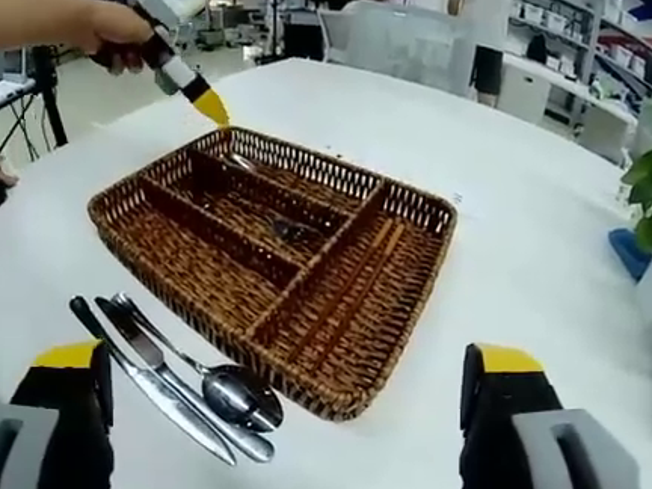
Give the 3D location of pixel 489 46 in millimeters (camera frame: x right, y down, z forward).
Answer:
(1192, -1297, 1677)

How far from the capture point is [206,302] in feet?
0.914

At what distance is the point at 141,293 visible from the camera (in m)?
0.282

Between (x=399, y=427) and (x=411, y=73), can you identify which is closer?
(x=399, y=427)

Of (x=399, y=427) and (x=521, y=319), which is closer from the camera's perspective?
(x=399, y=427)

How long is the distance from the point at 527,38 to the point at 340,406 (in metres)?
5.311

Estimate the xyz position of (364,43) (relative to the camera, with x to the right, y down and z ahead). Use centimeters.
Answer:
(15.8, -70.2, 96.4)

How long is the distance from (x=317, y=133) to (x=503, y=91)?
2446mm

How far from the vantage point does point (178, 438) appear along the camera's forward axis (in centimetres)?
19.4

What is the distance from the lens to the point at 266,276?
303 millimetres

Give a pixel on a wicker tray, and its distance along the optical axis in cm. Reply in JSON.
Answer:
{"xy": [344, 307], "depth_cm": 29.3}

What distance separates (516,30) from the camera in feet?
10.964

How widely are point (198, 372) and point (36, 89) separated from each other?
0.834 m

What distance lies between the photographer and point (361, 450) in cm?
21.0

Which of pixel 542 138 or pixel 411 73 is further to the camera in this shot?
pixel 411 73

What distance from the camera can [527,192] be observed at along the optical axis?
0.500 meters

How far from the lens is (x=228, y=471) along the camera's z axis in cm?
18.4

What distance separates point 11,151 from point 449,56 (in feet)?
11.590
